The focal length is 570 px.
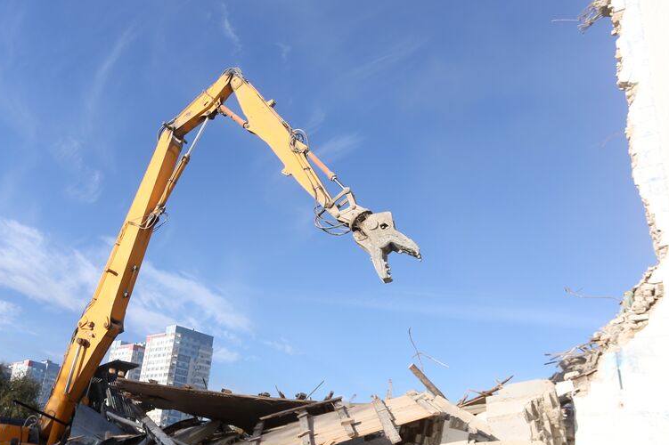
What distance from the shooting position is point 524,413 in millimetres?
6667

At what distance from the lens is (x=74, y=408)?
1014cm

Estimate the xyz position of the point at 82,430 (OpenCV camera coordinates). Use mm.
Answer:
(-4429, 3672, 9845)

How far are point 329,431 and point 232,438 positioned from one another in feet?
8.28

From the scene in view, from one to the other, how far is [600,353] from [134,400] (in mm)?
7483

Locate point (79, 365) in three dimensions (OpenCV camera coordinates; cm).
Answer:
(-450, 255, 997)

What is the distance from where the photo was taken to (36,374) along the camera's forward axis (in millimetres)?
65115

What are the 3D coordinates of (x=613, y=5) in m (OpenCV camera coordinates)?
(3.97, -3.06, 8.42)

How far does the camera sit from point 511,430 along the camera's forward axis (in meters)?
6.56

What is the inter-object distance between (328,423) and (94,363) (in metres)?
4.90

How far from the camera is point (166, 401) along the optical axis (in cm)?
934

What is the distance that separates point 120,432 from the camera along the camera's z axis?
32.9 feet

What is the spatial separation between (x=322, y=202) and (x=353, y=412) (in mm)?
3099

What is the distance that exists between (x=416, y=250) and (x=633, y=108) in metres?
3.62

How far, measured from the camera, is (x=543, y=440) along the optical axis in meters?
6.71

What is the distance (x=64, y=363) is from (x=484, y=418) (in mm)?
7458

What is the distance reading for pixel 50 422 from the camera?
1025 centimetres

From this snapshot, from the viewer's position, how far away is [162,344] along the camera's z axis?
71028 mm
